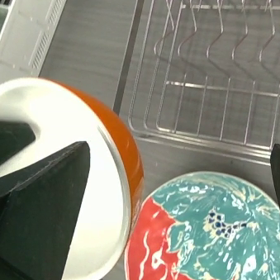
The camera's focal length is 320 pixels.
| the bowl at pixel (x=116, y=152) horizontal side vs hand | Left |
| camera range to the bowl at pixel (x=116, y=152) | 151 millimeters |
